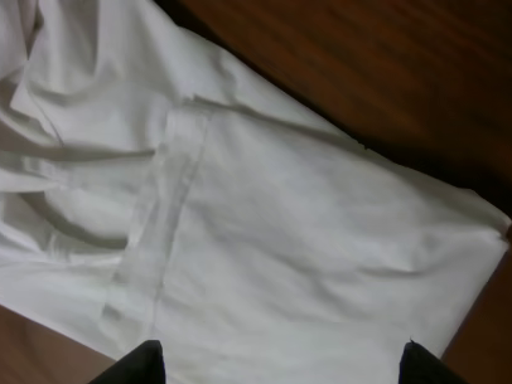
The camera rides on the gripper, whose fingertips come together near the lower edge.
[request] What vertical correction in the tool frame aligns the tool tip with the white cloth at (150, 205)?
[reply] The TCP, moving up or down in gripper coordinates to center on the white cloth at (150, 205), needs to go 24 mm down.
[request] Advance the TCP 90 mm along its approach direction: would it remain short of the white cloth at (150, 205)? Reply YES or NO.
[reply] YES.
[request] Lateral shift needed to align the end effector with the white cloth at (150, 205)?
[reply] 83 mm left to line up with the white cloth at (150, 205).
